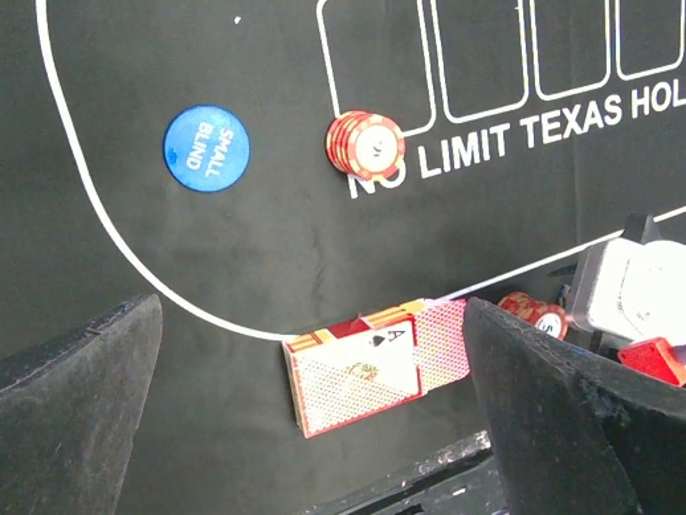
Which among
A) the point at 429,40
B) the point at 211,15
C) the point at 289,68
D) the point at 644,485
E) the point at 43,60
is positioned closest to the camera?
the point at 644,485

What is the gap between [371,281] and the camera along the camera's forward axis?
364 mm

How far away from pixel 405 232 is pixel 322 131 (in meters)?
0.094

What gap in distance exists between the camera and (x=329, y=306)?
0.356 metres

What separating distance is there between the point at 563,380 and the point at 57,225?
0.271 m

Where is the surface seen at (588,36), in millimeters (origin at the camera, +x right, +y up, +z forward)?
(181, 164, 386)

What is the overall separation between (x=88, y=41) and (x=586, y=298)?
10.74 inches

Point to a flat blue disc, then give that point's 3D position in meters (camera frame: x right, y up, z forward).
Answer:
[207, 146], at (-0.078, 0.064, 0.293)

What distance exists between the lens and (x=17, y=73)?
0.822ft

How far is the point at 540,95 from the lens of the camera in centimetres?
38.2

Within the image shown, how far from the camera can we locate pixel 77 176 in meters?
0.274

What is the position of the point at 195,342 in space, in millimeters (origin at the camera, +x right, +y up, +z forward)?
(-93, -53, 325)

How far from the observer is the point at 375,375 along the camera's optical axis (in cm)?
36.0

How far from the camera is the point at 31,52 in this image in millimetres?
251

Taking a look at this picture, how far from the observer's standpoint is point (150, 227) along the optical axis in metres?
0.296

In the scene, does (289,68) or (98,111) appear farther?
(289,68)

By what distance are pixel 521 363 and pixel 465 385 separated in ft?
1.074

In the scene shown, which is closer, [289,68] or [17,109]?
[17,109]
